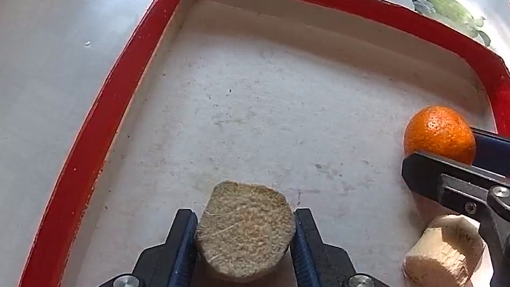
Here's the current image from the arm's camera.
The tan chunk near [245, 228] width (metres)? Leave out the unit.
0.028
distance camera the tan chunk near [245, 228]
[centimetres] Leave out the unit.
10.3
